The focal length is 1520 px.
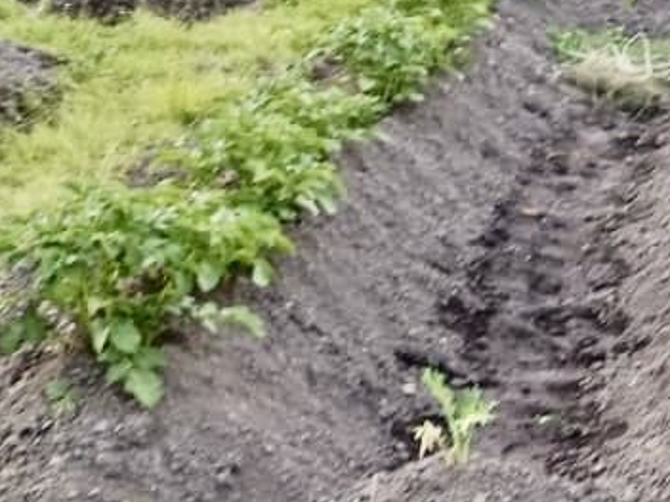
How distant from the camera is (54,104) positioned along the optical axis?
7.65m

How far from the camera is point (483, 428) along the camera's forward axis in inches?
190

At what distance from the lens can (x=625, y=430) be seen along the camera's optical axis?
4725mm

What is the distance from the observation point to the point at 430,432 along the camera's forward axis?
463cm

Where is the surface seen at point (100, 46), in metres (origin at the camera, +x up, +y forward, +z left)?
(1.06, 8.47, 1.19)

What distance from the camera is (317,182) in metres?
5.35

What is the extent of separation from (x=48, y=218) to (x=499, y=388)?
1.52 metres

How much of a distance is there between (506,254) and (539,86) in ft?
7.47

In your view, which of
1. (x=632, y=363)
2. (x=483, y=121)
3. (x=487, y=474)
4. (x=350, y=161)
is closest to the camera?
(x=487, y=474)

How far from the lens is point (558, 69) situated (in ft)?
28.3

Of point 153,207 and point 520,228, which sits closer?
point 153,207

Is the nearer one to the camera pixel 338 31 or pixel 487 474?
pixel 487 474

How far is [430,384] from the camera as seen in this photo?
4.92 m

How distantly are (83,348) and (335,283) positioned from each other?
3.58 ft

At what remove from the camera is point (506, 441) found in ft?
15.6

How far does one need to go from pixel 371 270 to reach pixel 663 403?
1.37 metres

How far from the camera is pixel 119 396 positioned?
450 centimetres

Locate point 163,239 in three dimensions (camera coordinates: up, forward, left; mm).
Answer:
(31, 4693, 488)

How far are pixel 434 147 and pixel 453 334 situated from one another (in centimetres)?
159

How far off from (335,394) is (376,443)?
25 centimetres

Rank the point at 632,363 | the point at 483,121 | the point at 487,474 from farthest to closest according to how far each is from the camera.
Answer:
the point at 483,121, the point at 632,363, the point at 487,474

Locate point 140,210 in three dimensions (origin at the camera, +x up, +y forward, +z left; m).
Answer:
(0.11, 4.72, 0.55)

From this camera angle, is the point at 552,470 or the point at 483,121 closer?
the point at 552,470
